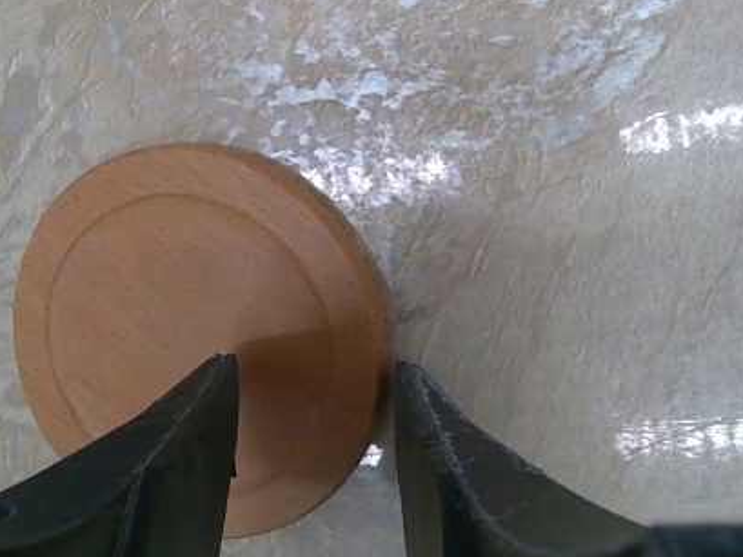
Query: State the lateral offset of the orange-tan coaster near [162, 289] with respect to the gripper tips. Report lengths in millimetres. No need to be exact.
Result: left: 34 mm
Query: Tell me how much farther the gripper must advance to line up with the orange-tan coaster near [162, 289]. Report lengths in millimetres. No need to be exact.
Result: about 18 mm
